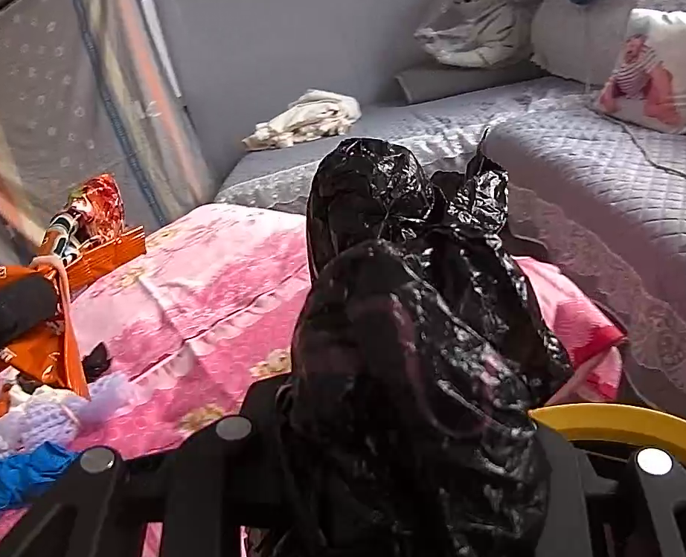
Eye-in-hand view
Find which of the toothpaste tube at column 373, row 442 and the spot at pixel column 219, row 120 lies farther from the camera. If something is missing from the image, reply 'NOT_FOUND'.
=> NOT_FOUND
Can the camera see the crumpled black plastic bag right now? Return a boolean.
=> True
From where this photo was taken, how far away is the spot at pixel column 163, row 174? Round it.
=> 1.9 m.
